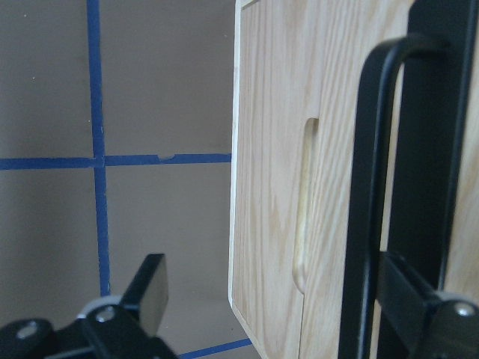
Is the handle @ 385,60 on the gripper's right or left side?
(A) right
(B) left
(A)

